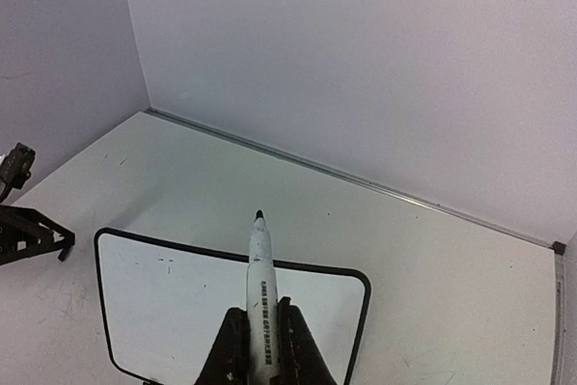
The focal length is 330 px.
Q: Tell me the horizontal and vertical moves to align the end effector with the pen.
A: 0.2 cm left, then 0.6 cm up
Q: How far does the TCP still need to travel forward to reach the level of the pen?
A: 1.3 cm
